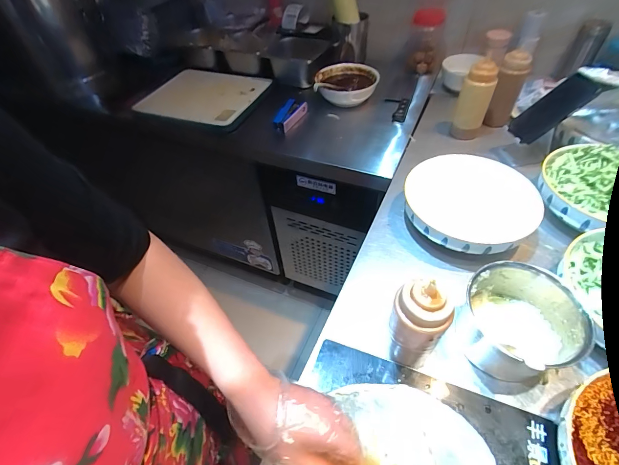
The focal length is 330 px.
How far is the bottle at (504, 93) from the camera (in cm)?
78.9
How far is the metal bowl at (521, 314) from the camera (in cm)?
44.5
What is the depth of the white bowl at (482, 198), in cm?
60.7
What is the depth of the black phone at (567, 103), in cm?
67.5
